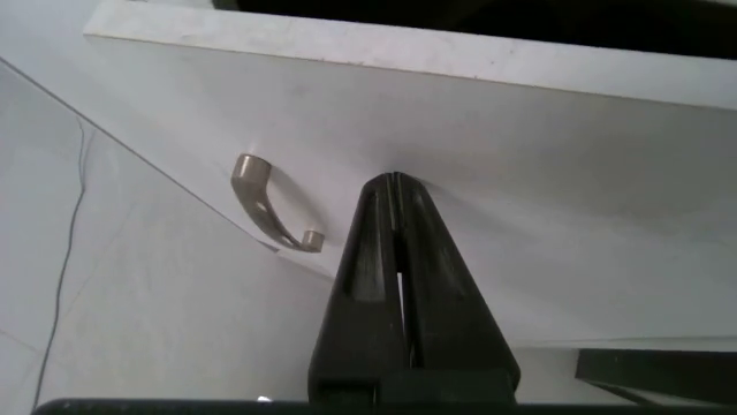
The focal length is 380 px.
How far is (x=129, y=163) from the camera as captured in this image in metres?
1.087

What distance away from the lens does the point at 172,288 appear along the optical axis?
92.7 cm

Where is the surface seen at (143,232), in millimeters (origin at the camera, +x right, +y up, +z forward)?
(-590, -69, 1000)

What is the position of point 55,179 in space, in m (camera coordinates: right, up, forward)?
(-0.913, 0.080, 1.108)

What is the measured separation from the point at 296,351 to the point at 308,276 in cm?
16.7

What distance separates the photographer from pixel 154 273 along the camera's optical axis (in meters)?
0.949

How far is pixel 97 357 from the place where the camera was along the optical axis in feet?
2.951

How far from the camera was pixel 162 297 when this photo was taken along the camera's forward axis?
3.023 feet

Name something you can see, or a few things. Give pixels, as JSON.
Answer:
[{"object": "curved handle", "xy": [264, 212]}]

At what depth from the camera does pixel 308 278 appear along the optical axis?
88.9cm

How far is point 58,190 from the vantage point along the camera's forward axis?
1.091 m

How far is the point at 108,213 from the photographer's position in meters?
1.037

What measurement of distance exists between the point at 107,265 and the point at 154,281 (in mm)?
151

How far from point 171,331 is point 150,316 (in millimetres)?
70
